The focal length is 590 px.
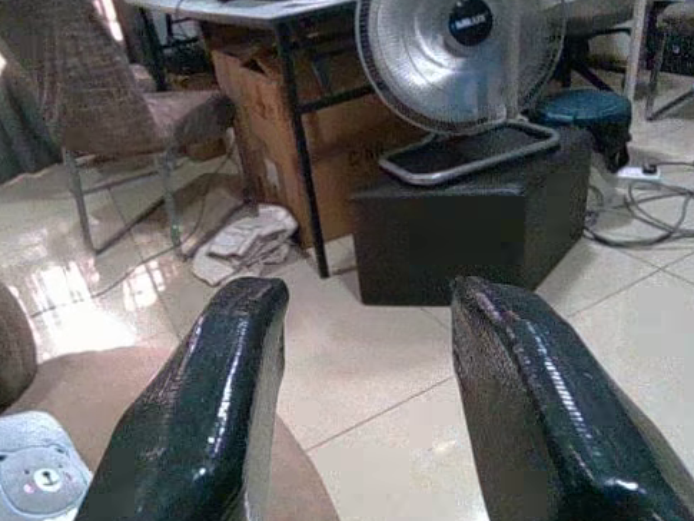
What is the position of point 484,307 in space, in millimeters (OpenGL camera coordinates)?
(21, -7, -89)

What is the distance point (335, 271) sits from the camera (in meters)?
1.53

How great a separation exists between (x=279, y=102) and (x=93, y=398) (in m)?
0.93

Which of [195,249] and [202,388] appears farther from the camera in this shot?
[195,249]

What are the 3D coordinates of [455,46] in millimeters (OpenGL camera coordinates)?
(216, 427, -1165)

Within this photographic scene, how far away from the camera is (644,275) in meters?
1.36

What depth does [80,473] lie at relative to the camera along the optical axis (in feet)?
1.75

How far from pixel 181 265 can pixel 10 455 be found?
3.766 feet

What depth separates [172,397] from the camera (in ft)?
0.21

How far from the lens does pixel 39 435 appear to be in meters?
0.56

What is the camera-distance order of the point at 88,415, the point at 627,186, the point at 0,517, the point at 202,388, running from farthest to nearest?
1. the point at 627,186
2. the point at 88,415
3. the point at 0,517
4. the point at 202,388

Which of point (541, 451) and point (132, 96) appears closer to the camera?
point (541, 451)

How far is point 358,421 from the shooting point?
1.09 m

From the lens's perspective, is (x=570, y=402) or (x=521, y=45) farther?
(x=521, y=45)

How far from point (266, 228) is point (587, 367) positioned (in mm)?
1516

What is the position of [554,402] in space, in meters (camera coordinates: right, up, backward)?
(0.023, -0.016, -0.066)

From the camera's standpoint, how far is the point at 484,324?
0.09 m

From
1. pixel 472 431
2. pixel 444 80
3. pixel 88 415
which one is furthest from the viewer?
pixel 444 80

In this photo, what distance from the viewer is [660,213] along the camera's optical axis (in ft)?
5.11

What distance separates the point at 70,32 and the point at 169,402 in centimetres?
153.7

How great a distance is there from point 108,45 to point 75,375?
0.91 m

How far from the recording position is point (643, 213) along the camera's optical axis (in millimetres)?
1568

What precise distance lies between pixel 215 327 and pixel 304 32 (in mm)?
1352
